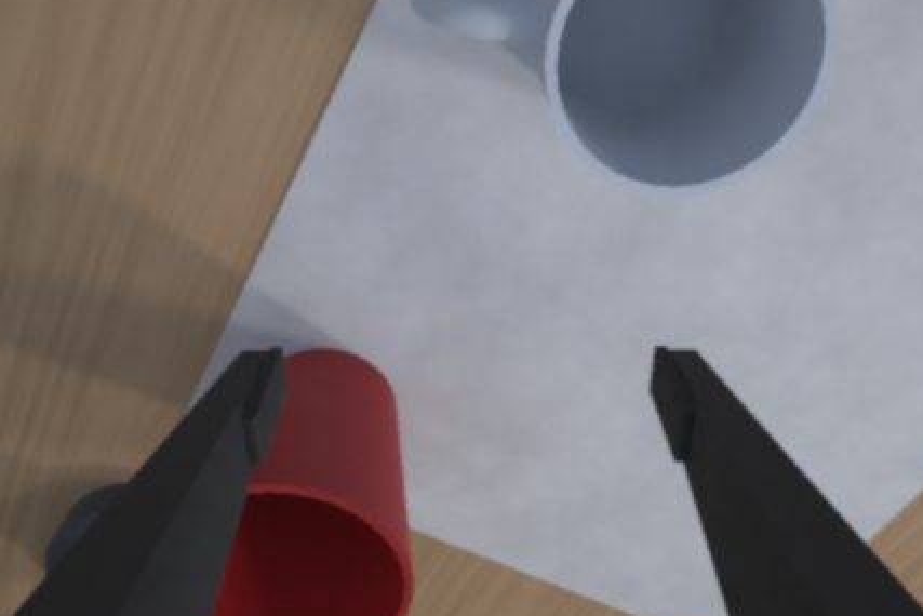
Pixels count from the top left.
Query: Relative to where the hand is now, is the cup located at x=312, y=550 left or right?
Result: Left
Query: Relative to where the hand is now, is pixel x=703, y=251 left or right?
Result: Right
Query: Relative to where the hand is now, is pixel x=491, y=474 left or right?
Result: Right
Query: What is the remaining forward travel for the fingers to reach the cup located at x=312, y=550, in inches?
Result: Approximately 4.8 in
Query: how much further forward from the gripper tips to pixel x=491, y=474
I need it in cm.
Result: Approximately 17.3 cm
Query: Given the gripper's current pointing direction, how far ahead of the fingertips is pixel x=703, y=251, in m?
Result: Approximately 0.172 m
